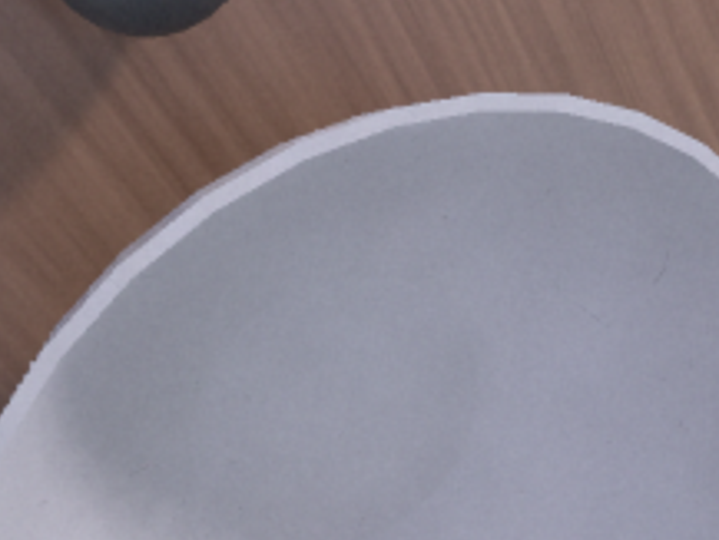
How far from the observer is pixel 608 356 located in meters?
0.244

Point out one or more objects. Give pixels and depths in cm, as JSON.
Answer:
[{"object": "bowl", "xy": [386, 488], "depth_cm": 25.2}]

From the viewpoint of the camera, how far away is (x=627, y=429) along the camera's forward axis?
0.818 ft

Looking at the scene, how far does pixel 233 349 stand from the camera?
0.219 meters

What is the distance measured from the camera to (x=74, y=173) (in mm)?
194

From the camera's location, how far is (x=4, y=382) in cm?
20.5

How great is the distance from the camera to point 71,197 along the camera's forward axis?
195 mm
